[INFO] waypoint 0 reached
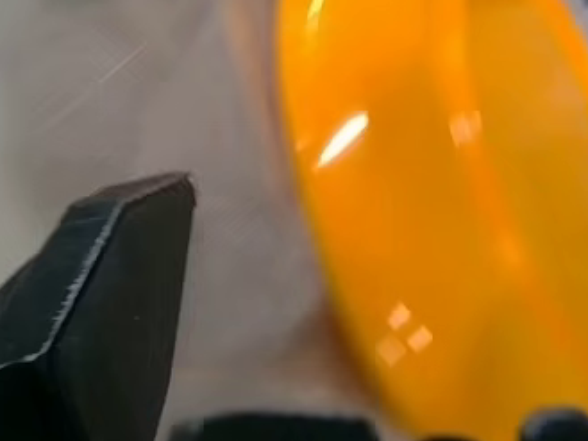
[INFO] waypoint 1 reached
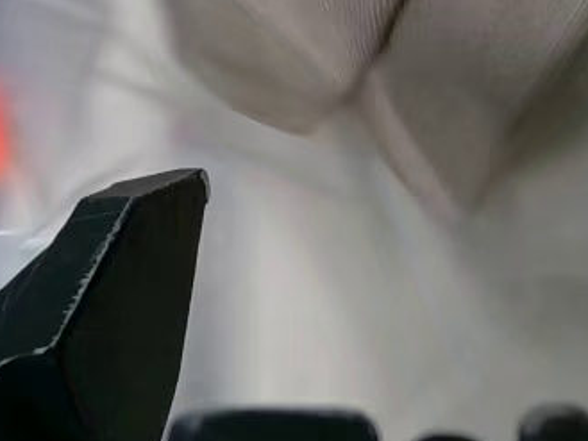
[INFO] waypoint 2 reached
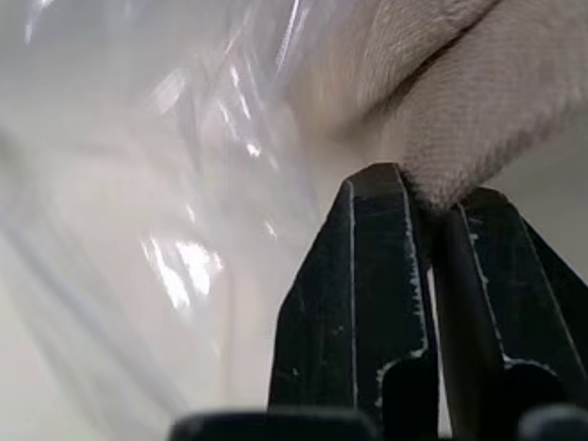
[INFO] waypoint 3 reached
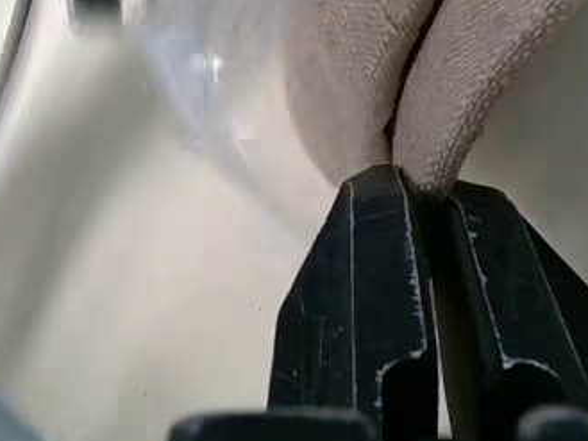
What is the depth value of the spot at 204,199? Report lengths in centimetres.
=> 27.6 centimetres
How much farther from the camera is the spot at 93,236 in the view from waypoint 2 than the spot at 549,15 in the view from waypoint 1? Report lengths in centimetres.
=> 10.4 centimetres
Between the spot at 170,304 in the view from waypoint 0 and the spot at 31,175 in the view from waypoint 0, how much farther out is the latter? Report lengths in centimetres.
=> 5.3 centimetres
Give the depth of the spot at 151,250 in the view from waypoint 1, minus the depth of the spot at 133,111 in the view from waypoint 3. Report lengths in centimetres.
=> -23.0 centimetres
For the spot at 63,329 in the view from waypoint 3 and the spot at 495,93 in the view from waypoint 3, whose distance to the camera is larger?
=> the spot at 63,329 in the view from waypoint 3
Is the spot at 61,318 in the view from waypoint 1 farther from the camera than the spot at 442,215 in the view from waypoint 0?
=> no
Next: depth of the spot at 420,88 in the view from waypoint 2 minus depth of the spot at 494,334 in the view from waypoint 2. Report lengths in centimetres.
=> 2.9 centimetres
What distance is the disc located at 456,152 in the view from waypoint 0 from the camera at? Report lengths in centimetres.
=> 14.9 centimetres
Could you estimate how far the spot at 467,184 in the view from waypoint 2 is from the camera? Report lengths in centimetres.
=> 8.3 centimetres
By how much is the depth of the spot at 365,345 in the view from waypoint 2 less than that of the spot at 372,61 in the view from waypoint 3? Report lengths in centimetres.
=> 2.8 centimetres
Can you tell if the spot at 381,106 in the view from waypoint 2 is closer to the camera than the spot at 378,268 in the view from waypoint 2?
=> no
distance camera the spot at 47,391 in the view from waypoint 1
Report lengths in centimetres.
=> 6.2 centimetres
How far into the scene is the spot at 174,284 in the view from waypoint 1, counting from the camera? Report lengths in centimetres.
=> 8.8 centimetres
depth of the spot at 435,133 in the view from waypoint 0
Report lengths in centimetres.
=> 14.7 centimetres
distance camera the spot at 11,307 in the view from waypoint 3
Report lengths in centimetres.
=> 31.8 centimetres
